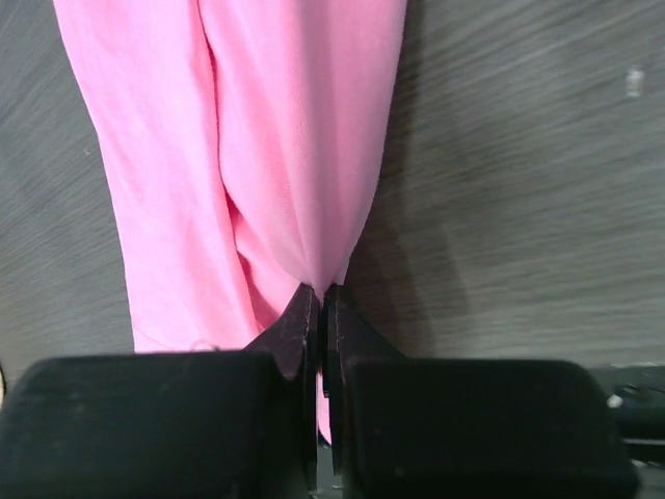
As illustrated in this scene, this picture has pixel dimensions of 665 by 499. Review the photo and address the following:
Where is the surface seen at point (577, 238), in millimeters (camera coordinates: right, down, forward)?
(84, -4, 140)

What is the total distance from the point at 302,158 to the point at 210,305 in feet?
0.333

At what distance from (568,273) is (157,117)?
0.190 m

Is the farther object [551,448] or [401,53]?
[401,53]

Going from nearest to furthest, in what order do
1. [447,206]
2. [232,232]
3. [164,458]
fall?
[164,458], [447,206], [232,232]

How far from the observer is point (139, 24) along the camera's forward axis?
180mm

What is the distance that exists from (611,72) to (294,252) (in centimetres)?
12.4

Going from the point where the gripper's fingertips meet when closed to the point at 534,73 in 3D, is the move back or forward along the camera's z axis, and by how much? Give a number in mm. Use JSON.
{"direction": "back", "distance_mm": 19}

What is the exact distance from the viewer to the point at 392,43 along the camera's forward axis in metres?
0.139

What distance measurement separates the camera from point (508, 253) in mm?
153

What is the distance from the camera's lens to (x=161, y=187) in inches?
8.10

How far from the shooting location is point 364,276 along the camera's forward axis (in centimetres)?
18.8

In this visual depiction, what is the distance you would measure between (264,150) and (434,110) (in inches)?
2.70

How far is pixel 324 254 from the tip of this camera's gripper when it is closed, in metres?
0.016

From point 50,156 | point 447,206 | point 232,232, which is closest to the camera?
point 447,206

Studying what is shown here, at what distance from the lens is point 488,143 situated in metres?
0.144

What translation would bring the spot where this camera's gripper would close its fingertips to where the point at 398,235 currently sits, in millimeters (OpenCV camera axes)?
(30, -24, 23)

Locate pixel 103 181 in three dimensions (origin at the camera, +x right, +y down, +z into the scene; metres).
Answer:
(-0.151, -0.044, 0.264)

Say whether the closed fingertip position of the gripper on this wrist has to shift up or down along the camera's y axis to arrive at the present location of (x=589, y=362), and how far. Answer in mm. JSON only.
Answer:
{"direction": "down", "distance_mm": 25}

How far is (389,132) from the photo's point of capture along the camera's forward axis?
160mm

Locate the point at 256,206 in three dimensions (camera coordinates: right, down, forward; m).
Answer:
(-0.034, -0.019, 0.177)

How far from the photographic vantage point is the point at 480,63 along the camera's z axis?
13.7 cm

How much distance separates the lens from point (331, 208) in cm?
14.8

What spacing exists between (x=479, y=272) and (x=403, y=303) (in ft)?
0.122

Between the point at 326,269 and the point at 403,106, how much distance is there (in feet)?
0.225
